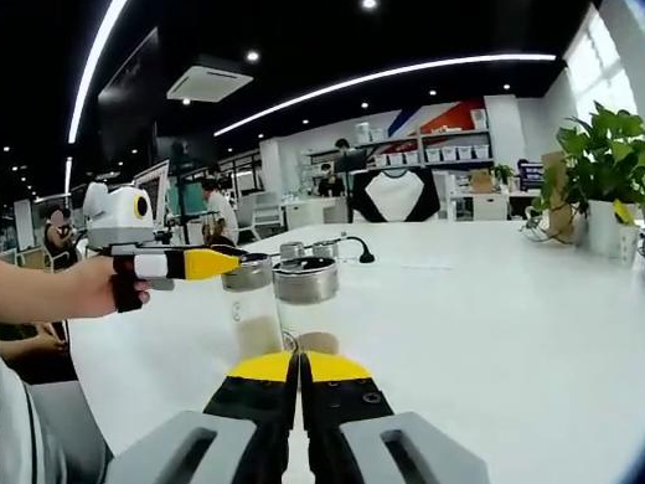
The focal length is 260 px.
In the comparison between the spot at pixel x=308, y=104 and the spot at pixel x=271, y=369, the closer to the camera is the spot at pixel x=271, y=369.
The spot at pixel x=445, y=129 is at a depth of 4.22 m.
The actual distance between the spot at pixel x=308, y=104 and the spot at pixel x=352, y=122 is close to 0.99 m.
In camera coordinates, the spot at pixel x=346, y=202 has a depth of 4.27 m.
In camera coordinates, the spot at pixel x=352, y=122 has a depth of 4.97 m.
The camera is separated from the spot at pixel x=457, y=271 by 0.47 m.
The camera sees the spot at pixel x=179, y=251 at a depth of 0.20 m.
